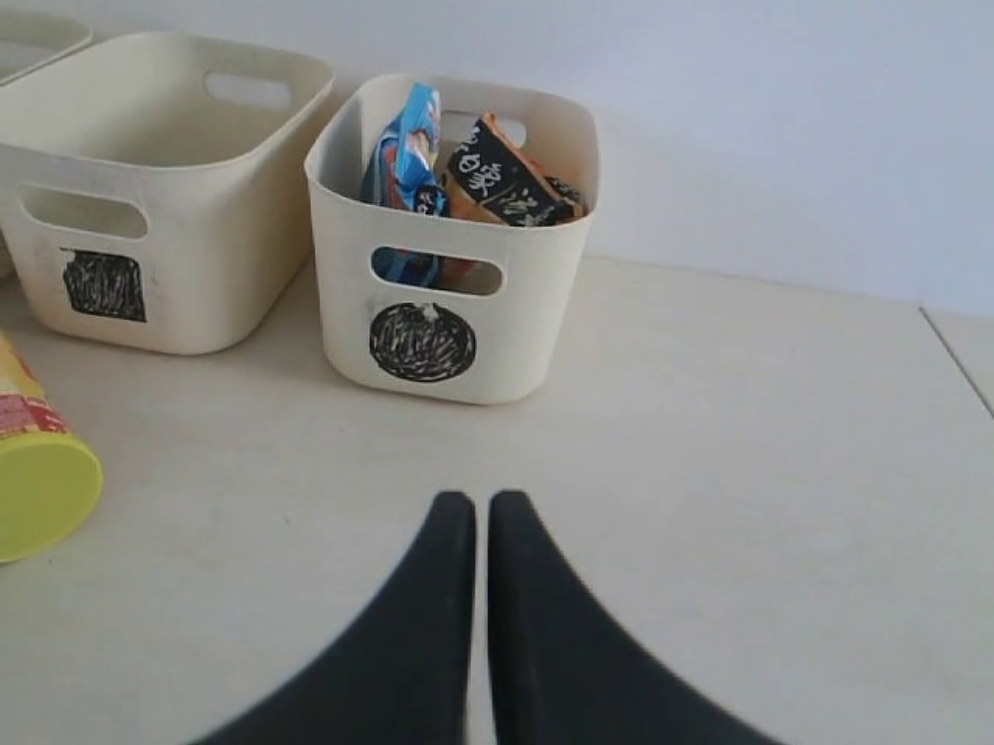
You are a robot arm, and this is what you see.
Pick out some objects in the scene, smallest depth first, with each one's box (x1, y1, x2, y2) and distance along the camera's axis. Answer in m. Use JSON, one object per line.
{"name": "yellow chip can", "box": [0, 334, 104, 563], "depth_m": 0.370}
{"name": "white plastic bin", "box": [0, 33, 332, 354], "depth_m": 0.427}
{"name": "blue snack bag", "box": [360, 84, 449, 287], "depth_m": 0.451}
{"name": "white plastic bin", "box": [306, 74, 600, 404], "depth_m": 0.473}
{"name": "brown black snack bag", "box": [441, 112, 586, 227], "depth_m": 0.553}

